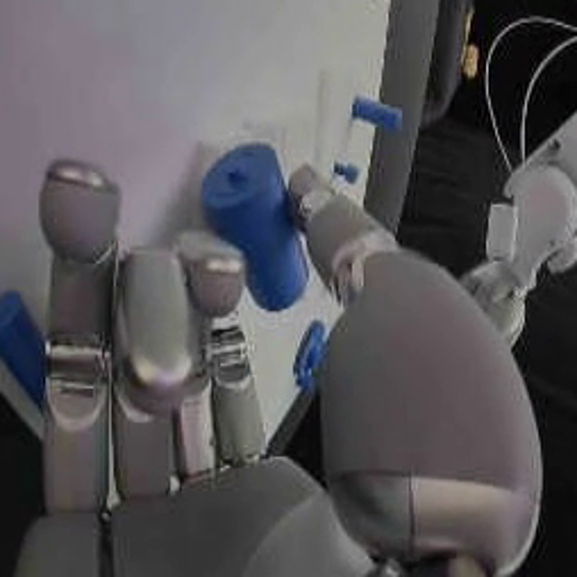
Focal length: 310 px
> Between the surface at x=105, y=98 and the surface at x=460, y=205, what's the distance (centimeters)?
approx. 185.6 cm
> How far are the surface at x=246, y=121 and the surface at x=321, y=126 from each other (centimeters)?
approx. 8.7 cm
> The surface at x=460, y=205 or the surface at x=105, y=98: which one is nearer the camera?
the surface at x=105, y=98
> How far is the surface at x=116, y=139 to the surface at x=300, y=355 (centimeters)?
approx. 28.5 cm
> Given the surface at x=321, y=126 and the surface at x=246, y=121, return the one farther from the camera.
the surface at x=321, y=126
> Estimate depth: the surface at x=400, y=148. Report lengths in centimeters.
approx. 53.1 cm
